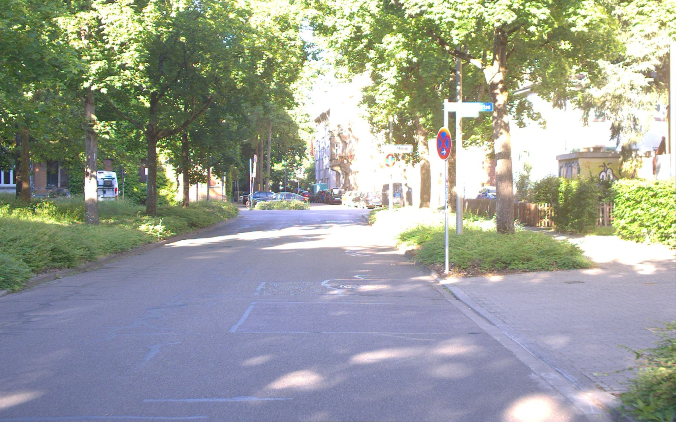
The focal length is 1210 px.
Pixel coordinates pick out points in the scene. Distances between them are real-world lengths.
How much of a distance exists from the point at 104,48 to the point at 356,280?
1600cm

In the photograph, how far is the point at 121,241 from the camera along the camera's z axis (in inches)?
1162

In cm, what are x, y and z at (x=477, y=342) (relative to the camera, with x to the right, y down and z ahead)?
(146, 139, 1243)

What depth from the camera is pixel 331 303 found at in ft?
54.7

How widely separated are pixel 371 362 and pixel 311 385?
4.68ft

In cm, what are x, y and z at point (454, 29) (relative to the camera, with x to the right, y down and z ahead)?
(227, -338, 2310)

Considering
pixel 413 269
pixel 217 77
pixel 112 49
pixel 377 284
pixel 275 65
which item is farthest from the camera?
pixel 275 65

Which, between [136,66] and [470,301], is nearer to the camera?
[470,301]

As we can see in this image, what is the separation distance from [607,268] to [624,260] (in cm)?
205

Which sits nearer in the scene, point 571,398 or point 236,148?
point 571,398

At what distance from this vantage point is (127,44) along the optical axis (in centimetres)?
3362

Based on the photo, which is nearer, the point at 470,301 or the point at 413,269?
the point at 470,301

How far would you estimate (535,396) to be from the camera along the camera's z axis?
9.04 m

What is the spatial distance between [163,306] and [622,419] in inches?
365

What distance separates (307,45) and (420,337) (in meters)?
30.6

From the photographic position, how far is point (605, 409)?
8.68 metres

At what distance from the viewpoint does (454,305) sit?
16.7m

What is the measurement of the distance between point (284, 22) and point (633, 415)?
3412 cm

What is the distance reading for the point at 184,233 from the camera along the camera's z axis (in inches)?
1596

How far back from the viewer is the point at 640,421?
777 centimetres

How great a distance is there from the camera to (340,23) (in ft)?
106

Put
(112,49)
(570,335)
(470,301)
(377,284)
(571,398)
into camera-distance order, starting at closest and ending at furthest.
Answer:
1. (571,398)
2. (570,335)
3. (470,301)
4. (377,284)
5. (112,49)

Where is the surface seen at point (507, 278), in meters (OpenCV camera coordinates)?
(3.00, 1.25, 21.03)
